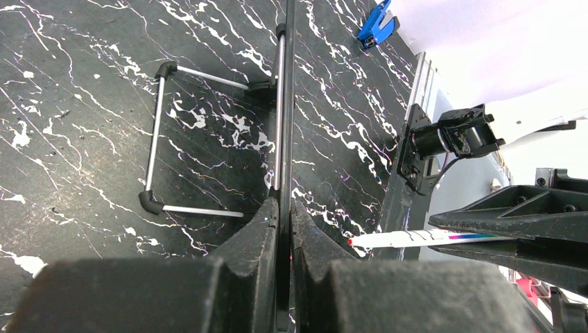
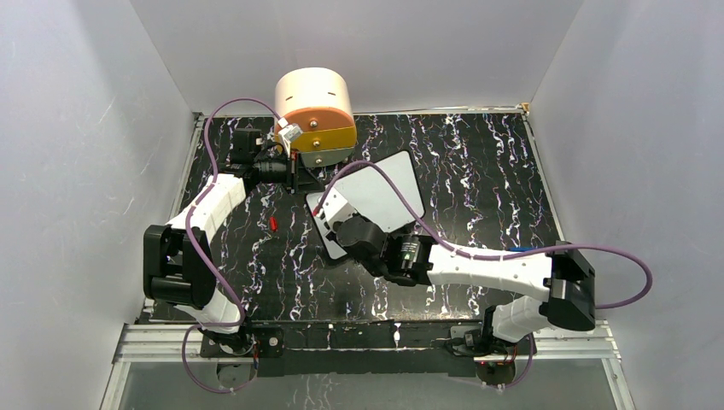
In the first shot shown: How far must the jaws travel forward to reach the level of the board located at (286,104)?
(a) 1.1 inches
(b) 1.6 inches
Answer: (b) 1.6 inches
